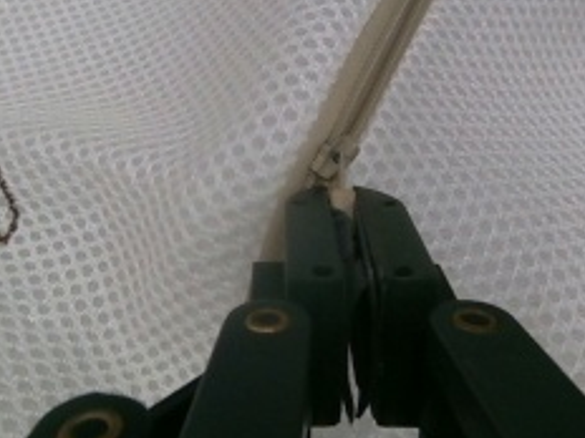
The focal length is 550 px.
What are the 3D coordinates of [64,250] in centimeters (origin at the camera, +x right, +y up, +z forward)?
(-6.0, -0.8, 14.4)

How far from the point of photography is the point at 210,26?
176 millimetres

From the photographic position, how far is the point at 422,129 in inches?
5.38

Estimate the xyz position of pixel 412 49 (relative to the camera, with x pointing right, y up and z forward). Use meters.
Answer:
(0.033, 0.047, 0.148)

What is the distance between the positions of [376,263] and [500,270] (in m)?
0.057

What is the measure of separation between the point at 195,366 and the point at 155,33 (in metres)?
0.116

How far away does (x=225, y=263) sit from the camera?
12.5 centimetres

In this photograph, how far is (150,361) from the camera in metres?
0.127

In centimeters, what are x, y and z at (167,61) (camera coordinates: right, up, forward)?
(-4.1, 5.2, 17.8)

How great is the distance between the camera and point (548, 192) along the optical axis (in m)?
0.143

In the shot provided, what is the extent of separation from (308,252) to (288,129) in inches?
1.61

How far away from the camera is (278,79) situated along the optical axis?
125 millimetres

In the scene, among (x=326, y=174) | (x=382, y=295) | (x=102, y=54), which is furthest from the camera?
(x=102, y=54)

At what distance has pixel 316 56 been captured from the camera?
0.127m

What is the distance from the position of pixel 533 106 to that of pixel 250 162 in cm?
9.3

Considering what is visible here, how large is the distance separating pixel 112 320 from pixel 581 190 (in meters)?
0.127

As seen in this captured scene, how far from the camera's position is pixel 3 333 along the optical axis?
0.122 metres

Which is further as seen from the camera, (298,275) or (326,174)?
(326,174)

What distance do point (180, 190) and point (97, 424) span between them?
0.079 metres

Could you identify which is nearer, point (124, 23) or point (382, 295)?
point (382, 295)

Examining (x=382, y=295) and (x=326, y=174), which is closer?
(x=382, y=295)

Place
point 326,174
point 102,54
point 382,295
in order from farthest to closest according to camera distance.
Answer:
1. point 102,54
2. point 326,174
3. point 382,295

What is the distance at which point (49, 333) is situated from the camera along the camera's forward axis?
128mm
